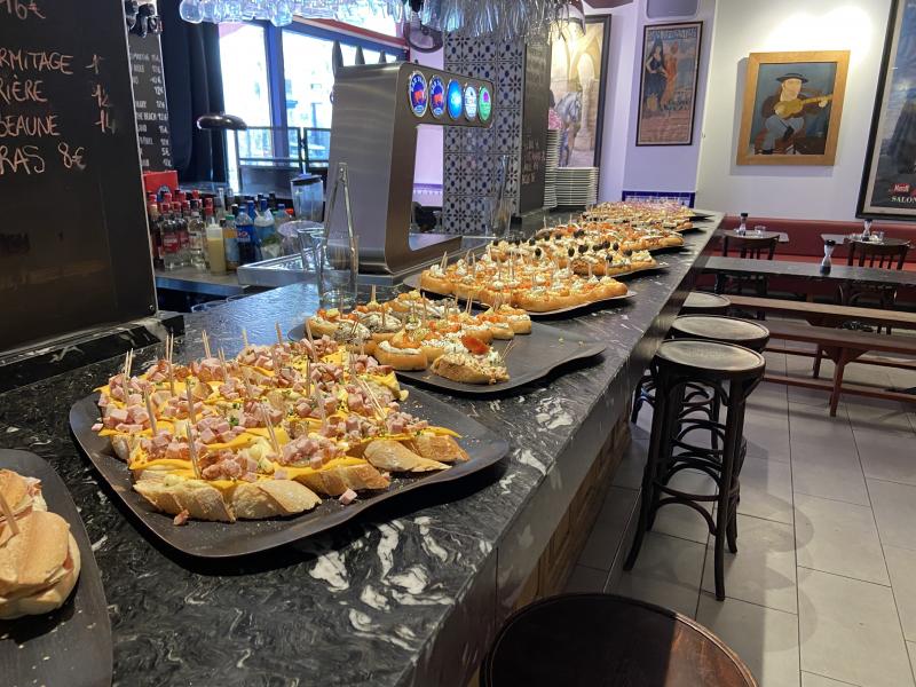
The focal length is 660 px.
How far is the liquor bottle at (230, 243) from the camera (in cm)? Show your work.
Edge pixels: (226, 215), (234, 270)
Real size ≈ 32.2 cm
Apparent size = √((234 − 226)² + (270 − 215)²) = 56 px
Distance from the camera = focal length × real size / apparent size = 660 × 32.2 / 56 = 379.5 cm
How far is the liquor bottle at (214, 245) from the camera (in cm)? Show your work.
Edge pixels: (211, 211), (217, 273)
Real size ≈ 36.4 cm
Apparent size = √((217 − 211)² + (273 − 211)²) = 62 px
Distance from the camera = focal length × real size / apparent size = 660 × 36.4 / 62 = 387.5 cm
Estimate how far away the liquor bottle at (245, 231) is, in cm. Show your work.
Edge pixels: (242, 204), (248, 264)
Real size ≈ 35.2 cm
Apparent size = √((248 − 242)² + (264 − 204)²) = 60 px
Distance from the camera = focal length × real size / apparent size = 660 × 35.2 / 60 = 387.2 cm
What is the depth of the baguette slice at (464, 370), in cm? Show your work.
Edge pixels: (432, 362), (508, 375)
Real size ≈ 19.4 cm
Apparent size = √((508 − 432)² + (375 − 362)²) = 77 px
Distance from the camera = focal length × real size / apparent size = 660 × 19.4 / 77 = 166.3 cm
